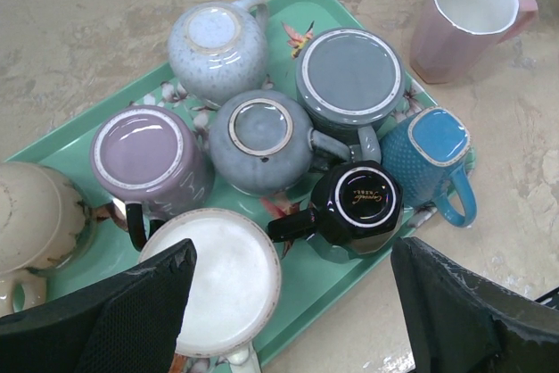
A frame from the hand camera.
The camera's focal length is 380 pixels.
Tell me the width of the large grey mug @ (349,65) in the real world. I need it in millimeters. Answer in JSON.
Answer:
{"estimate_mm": 96}
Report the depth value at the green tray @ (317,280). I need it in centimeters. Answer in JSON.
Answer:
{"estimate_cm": 37.8}
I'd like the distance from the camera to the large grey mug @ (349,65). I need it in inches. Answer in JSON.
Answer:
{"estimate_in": 13.9}
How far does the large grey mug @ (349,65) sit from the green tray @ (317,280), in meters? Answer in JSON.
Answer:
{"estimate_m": 0.208}
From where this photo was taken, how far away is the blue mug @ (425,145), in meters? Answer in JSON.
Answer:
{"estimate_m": 0.313}
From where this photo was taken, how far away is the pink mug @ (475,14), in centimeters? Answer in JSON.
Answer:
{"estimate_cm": 40.5}
